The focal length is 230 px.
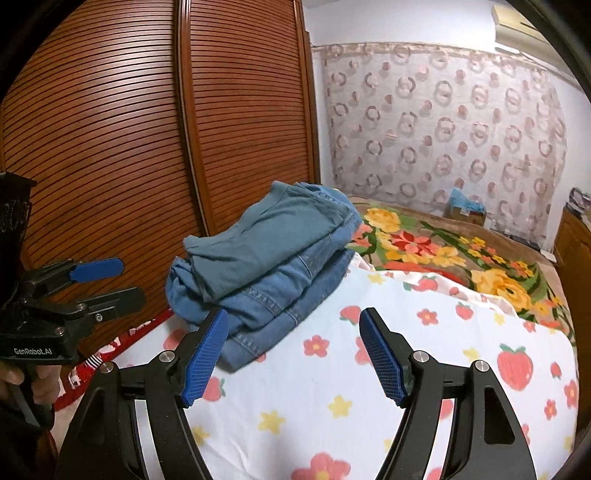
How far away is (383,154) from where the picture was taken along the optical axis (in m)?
1.705

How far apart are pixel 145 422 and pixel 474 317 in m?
0.427

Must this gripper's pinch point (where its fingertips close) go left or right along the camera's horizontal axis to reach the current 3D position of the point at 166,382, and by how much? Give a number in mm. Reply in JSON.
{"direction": "left", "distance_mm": 43}

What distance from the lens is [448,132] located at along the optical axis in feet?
4.172

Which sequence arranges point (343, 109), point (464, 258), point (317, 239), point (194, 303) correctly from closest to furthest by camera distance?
point (194, 303) < point (317, 239) < point (464, 258) < point (343, 109)

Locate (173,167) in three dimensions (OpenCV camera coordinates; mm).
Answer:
(-405, -299, 663)

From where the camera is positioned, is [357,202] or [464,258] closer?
[464,258]

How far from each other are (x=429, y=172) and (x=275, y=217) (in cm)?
175.3

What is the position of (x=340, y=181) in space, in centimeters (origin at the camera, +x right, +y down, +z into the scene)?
(43.9, -71.2, 210.0)

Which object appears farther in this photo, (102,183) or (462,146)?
(462,146)

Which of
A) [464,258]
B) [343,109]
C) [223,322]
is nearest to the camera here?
[223,322]

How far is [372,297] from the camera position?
30.9 cm

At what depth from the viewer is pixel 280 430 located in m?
0.167

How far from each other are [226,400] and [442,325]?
0.895ft

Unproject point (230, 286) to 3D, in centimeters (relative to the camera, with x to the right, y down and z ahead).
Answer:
(-7.5, 3.6, 26.6)

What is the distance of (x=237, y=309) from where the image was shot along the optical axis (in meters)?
0.277

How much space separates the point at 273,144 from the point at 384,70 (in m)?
1.334

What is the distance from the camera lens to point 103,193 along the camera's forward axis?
1.610ft

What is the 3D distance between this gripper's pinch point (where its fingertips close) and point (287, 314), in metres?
0.166

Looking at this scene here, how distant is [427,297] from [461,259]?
72.1cm

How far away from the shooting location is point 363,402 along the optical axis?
7.26 inches

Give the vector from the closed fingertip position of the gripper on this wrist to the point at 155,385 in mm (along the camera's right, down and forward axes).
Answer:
(-47, 6, -72)

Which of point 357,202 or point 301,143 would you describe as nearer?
point 301,143

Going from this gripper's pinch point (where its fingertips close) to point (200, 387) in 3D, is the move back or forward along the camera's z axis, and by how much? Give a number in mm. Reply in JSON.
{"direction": "back", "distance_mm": 57}

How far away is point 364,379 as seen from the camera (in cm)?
20.6

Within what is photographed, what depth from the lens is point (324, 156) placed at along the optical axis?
2.055 metres

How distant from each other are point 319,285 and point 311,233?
2.99 inches
